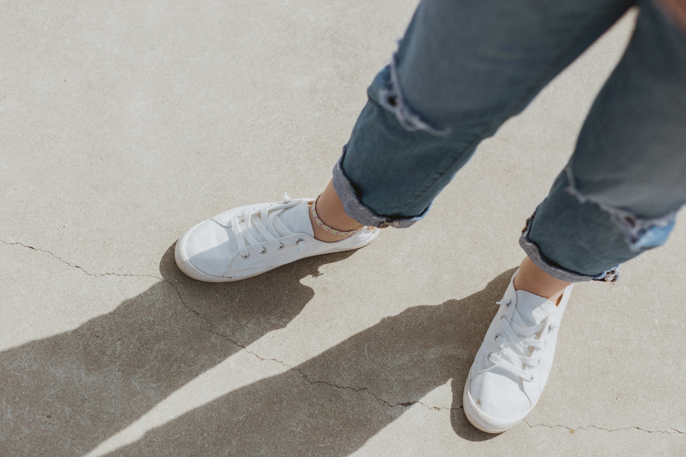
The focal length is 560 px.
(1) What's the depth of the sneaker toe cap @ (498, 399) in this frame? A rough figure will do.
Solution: The depth is 69 centimeters.
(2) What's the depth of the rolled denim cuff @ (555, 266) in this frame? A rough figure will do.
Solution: The depth is 60 centimeters.
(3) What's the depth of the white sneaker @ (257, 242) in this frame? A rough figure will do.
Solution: The depth is 70 centimeters.
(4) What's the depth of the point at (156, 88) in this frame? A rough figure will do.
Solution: The depth is 83 centimeters.
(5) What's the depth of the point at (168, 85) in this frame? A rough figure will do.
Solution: The depth is 83 centimeters.
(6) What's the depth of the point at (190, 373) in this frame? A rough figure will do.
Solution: The depth is 69 centimeters.
